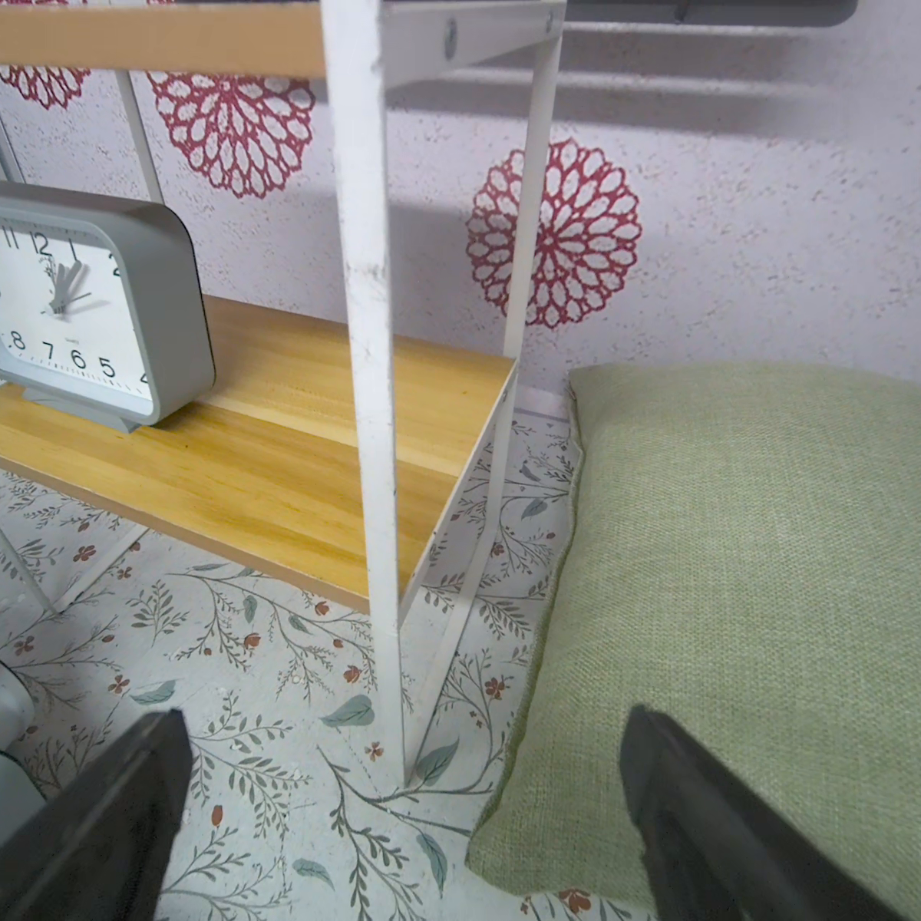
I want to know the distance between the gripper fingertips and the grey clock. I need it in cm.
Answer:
26.4 cm.
